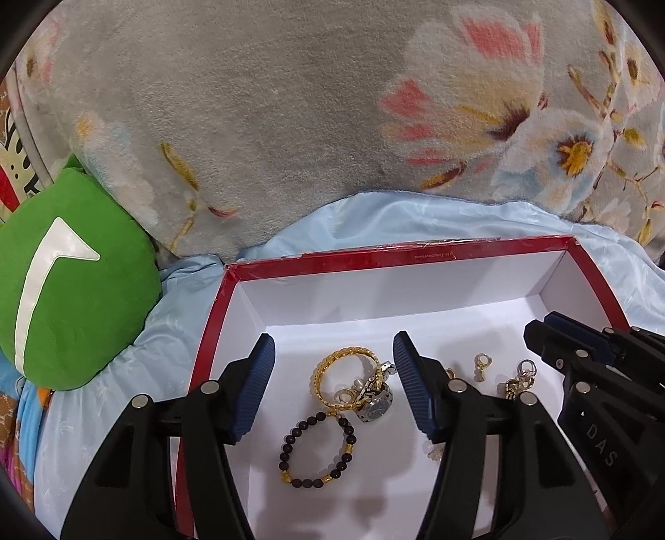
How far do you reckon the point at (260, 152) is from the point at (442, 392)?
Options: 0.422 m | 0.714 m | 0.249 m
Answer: 0.249 m
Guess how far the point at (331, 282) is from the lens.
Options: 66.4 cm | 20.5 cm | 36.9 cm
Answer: 20.5 cm
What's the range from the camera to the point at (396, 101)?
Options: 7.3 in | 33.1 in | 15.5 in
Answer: 7.3 in
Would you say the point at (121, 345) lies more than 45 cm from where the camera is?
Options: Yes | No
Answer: No
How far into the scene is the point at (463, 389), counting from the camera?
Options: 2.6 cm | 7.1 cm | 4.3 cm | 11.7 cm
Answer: 7.1 cm
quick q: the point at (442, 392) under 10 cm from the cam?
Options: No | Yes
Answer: Yes
